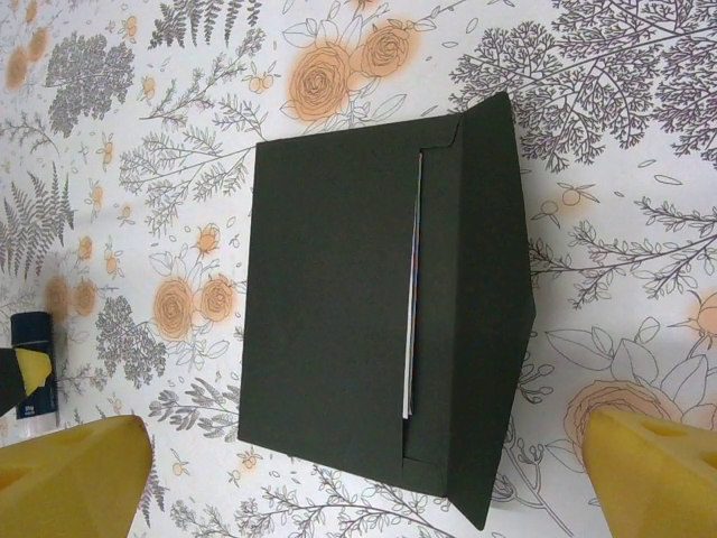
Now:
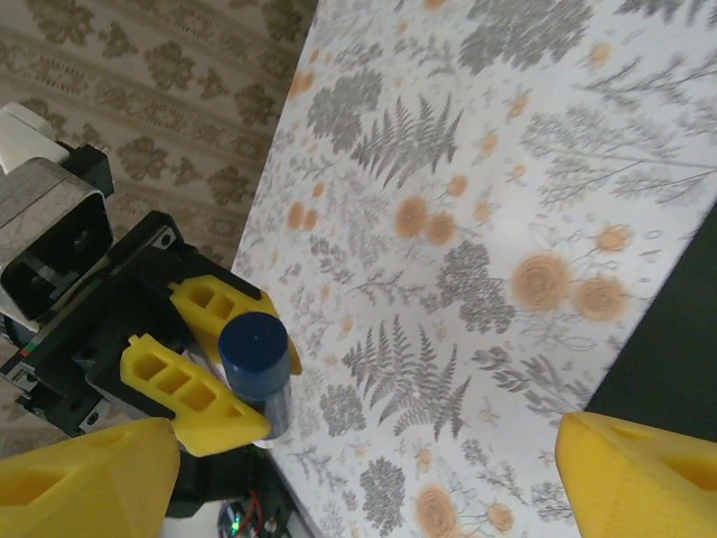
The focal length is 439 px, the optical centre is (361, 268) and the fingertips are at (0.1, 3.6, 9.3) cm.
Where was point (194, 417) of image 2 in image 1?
out of view
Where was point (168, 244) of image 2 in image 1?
out of view
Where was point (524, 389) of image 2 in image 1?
[196, 419]
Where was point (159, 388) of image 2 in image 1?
out of view
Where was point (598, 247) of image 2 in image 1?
[201, 252]
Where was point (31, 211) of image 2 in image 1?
out of view
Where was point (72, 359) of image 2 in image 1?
out of view
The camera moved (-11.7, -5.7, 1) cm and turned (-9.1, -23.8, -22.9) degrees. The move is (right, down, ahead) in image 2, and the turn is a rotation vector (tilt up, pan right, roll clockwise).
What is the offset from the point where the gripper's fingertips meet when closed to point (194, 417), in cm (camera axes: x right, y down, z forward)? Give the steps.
In image 1: out of view, so can't triangulate
Depth ≈ 16.8 cm
Right of the camera = (x - centre x) * depth / focal length = (194 - 361) * 16.8 / 439 = -6.4 cm
Down from the camera = (y - centre y) * depth / focal length = (417 - 268) * 16.8 / 439 = 5.7 cm
From the fingertips = (right, down, depth) - fingertips = (-6.4, 5.7, 16.8) - (0.1, 3.6, 9.3) = (-6.5, 2.1, 7.5) cm
Between the fingers? no
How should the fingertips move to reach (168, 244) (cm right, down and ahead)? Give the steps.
In image 1: out of view, so can't triangulate
Depth ≈ 22.4 cm
Right of the camera = (x - centre x) * depth / focal length = (168 - 361) * 22.4 / 439 = -9.8 cm
Down from the camera = (y - centre y) * depth / focal length = (244 - 268) * 22.4 / 439 = -1.2 cm
From the fingertips = (right, down, depth) - fingertips = (-9.8, -1.2, 22.4) - (0.1, 3.6, 9.3) = (-9.9, -4.8, 13.1) cm
Between the fingers? no
